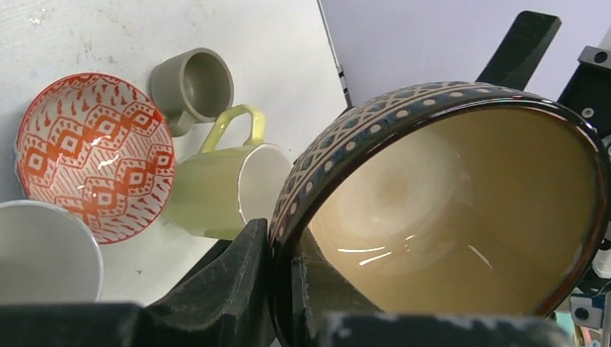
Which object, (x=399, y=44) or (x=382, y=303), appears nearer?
(x=382, y=303)

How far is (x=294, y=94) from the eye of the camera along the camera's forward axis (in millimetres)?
601

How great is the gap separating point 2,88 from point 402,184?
28.3 cm

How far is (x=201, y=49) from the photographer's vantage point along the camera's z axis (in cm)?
38.0

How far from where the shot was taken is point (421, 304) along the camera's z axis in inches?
6.76

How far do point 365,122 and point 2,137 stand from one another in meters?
0.286

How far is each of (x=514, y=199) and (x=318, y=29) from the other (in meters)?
0.564

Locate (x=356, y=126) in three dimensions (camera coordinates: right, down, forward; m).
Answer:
(0.014, -0.013, 0.114)

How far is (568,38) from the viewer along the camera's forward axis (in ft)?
1.994

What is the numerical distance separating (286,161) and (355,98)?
46.1 cm

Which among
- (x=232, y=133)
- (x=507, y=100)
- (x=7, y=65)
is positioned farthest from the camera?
(x=232, y=133)

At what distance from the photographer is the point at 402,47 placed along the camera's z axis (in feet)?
2.365

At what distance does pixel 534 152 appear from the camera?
5.51 inches

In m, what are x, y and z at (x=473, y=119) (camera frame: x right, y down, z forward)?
(0.056, -0.018, 0.143)

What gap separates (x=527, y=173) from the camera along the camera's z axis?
0.147 meters

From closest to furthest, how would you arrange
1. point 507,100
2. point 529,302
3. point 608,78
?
point 507,100, point 529,302, point 608,78

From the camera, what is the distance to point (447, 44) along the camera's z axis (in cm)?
68.5

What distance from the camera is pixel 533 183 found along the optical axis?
14.8 cm

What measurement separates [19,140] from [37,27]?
0.375ft

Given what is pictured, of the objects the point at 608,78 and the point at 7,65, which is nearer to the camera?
the point at 608,78

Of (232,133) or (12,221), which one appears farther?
(232,133)

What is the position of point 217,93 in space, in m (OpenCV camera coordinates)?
(-0.085, -0.078, 0.415)

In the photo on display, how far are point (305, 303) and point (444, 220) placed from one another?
0.114 metres
